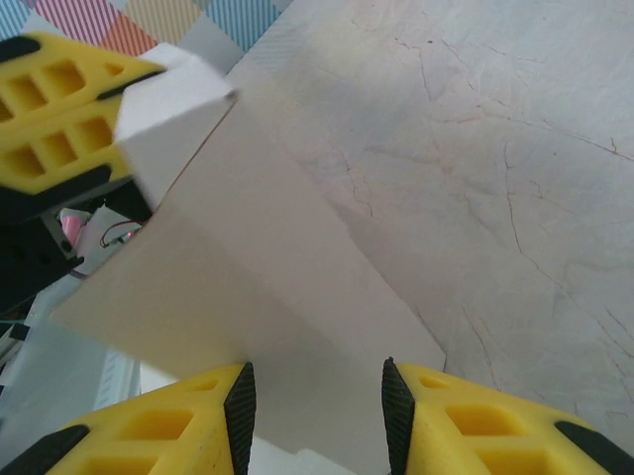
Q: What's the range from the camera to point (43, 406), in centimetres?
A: 46.3 cm
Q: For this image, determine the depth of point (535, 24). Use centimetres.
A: 20.8 cm
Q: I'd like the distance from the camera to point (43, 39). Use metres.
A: 0.123 m
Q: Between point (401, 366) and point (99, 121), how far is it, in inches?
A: 4.9 in
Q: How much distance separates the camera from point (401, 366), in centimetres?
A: 8.5 cm
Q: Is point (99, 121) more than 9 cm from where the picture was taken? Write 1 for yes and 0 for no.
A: 1
